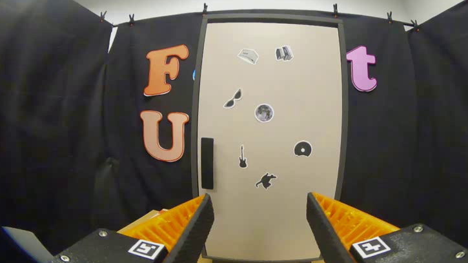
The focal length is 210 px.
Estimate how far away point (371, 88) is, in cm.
99.1
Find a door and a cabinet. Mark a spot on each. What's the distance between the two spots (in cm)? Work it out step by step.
Door: at (286, 88), depth ≈ 47.7 cm
Cabinet: at (270, 139), depth ≈ 46.9 cm
Difference in the image plane ≈ 13.7 cm
Depth difference = 47.7 − 46.9 = 0.8 cm
Distance = √(difference in the image plane² + depth difference²) = √(13.7² + 0.8²) = 13.7 cm
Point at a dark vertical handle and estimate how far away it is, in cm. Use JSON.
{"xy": [207, 163], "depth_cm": 45.2}
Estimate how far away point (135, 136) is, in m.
1.01
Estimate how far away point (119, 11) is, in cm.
157.1
